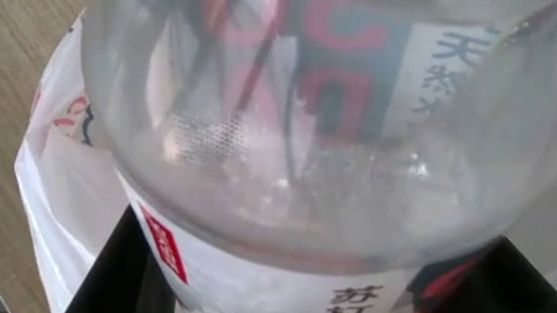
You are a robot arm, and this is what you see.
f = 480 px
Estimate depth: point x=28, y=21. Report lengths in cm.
28.3 centimetres.
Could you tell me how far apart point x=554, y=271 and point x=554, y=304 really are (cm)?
17.9 centimetres.
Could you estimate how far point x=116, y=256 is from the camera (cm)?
8.8 centimetres.
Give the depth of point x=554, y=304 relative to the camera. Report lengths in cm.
8.0 centimetres.
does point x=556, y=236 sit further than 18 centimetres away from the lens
Yes.
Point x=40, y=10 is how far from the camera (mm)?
288 millimetres.
